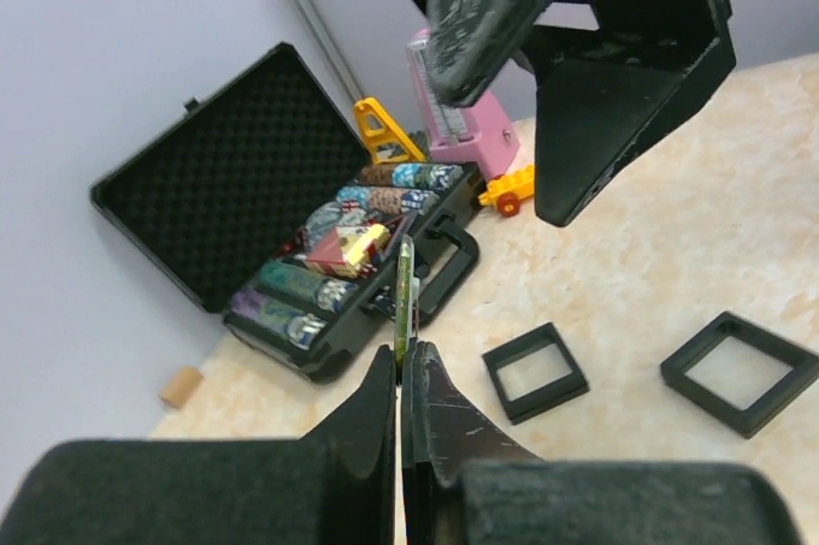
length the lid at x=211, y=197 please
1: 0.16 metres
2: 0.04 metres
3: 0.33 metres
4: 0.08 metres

3

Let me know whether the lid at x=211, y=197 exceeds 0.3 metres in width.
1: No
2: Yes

1

